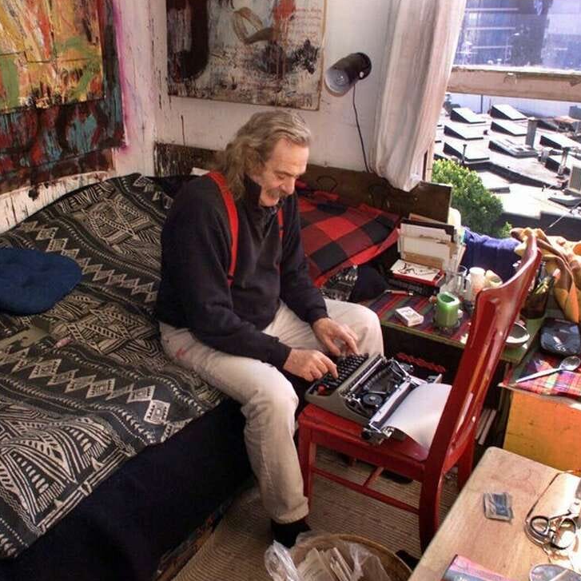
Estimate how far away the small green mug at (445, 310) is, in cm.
217.8
